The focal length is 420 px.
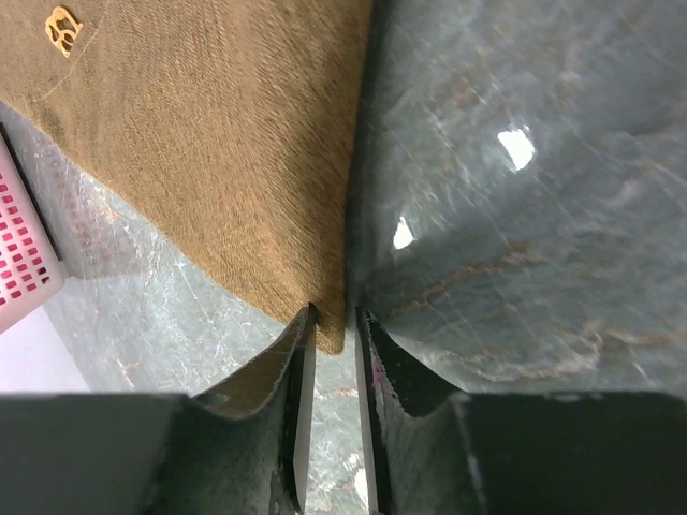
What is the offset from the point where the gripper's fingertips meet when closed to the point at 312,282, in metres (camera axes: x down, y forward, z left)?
(-0.012, -0.001, 0.008)

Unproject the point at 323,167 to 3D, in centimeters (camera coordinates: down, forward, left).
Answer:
(-2.8, 12.9, 0.5)

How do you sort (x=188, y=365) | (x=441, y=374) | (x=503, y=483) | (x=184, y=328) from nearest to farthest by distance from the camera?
1. (x=503, y=483)
2. (x=441, y=374)
3. (x=184, y=328)
4. (x=188, y=365)

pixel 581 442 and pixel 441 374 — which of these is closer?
pixel 581 442

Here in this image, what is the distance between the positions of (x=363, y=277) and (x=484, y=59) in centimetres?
7.7

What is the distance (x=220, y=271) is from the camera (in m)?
0.19

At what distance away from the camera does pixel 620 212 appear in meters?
0.09

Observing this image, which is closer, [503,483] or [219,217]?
[503,483]

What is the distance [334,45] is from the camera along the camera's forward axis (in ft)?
0.36

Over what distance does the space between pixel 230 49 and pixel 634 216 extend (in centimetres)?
12.2

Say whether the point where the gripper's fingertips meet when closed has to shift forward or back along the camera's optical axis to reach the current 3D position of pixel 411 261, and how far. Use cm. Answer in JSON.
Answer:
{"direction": "back", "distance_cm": 2.1}

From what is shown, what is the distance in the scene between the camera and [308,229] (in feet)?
0.46

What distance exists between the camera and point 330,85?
0.12 metres

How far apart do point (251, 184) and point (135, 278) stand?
0.632 feet

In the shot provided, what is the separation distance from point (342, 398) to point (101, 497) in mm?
160

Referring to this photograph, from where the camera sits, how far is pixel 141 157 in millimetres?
193

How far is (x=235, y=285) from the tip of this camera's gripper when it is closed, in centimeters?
5.8

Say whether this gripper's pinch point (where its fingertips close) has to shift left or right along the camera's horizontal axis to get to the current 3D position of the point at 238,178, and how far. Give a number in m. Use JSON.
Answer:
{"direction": "left", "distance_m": 0.036}

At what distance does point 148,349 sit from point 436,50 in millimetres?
334

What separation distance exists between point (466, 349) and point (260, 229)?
0.08 metres

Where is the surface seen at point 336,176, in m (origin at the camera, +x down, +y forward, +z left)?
(-0.025, 0.129, 0.002)

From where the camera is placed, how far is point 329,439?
8.10 inches

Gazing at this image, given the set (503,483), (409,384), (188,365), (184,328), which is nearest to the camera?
(503,483)

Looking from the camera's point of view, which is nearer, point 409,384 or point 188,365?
point 409,384

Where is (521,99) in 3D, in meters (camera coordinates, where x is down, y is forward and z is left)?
(-0.034, 0.090, -0.039)

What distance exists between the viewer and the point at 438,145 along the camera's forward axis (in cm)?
10.7

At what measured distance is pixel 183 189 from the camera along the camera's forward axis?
184 mm
